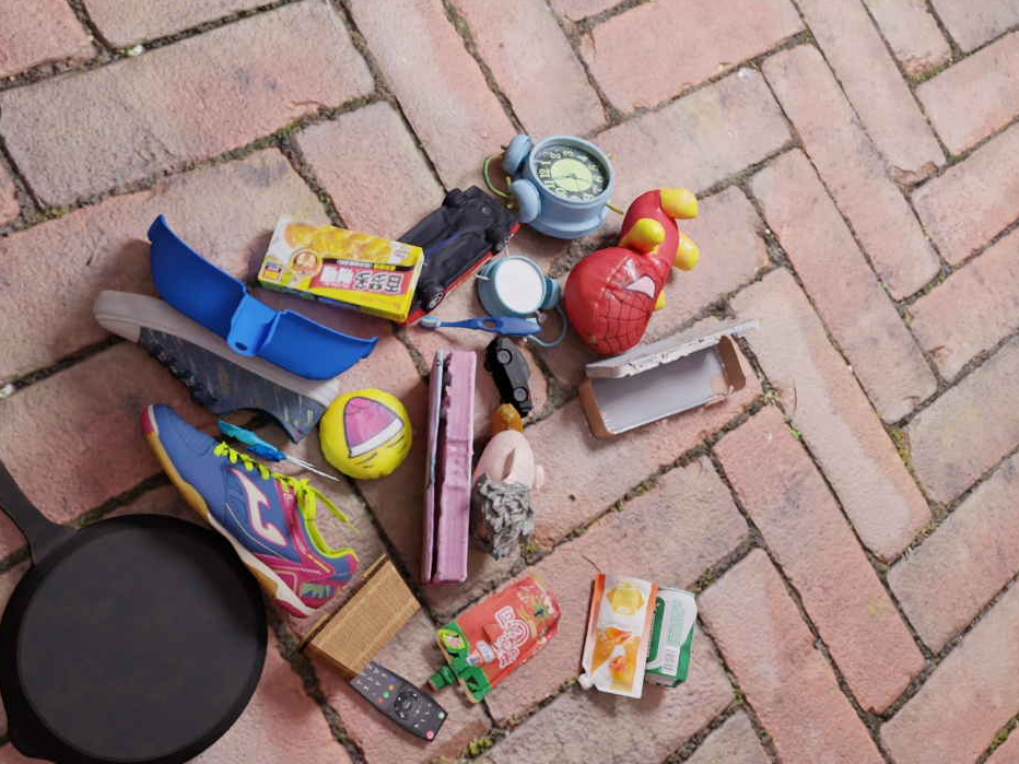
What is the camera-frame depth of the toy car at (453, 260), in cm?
107.4
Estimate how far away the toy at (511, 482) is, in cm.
102.6
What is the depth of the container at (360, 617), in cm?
94.7
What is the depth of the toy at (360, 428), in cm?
100.8
